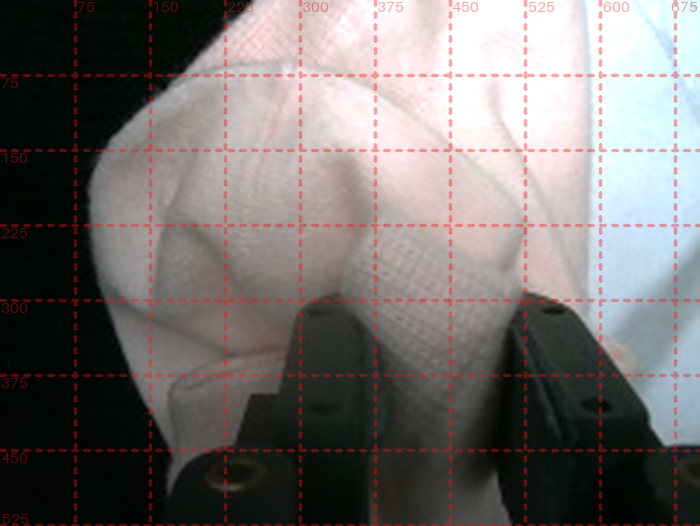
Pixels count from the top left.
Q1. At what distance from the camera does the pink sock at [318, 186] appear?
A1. 95 millimetres.

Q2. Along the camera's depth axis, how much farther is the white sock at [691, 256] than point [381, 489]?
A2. 65 millimetres.

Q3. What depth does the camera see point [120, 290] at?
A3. 103 millimetres.

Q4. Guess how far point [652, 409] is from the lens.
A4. 157 millimetres.

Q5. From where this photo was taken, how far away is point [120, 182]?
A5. 101 millimetres.

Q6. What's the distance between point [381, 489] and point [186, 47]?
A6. 102 millimetres.

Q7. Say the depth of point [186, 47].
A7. 156 millimetres.

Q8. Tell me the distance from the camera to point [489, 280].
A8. 89 millimetres.

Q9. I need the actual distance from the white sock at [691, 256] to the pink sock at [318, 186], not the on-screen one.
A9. 100 millimetres.

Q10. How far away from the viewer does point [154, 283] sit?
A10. 101 millimetres.

